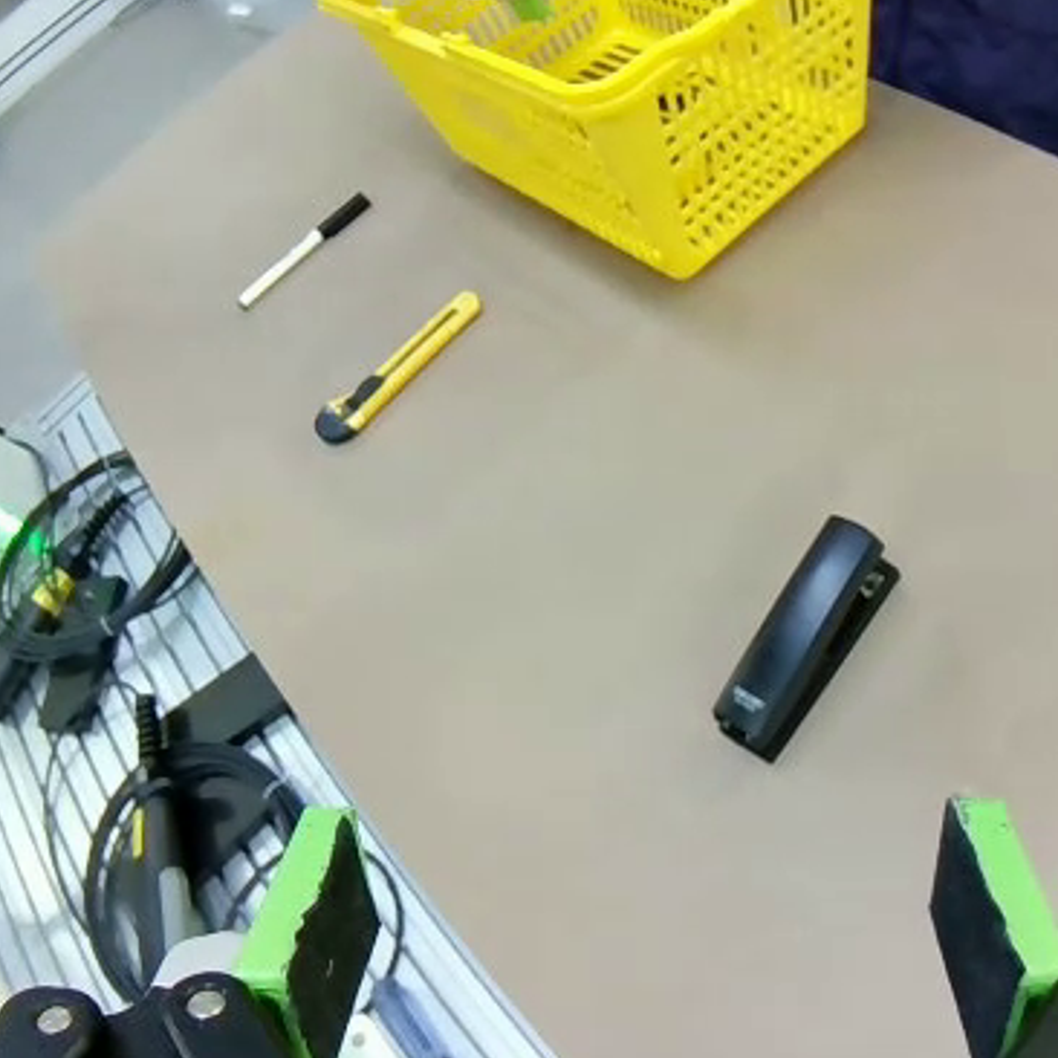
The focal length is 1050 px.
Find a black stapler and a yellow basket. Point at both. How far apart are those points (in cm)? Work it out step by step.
Black stapler: at (845, 576), depth ≈ 48.2 cm
Yellow basket: at (689, 76), depth ≈ 53.6 cm
Offset in the image plane ≈ 27.4 cm
Depth offset = 53.6 − 48.2 = 5.4 cm
Distance = √(offset in the image plane² + depth offset²) = √(27.4² + 5.4²) = 27.9 cm
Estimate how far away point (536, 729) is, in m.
0.543
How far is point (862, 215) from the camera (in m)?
0.667
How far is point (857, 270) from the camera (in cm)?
64.5
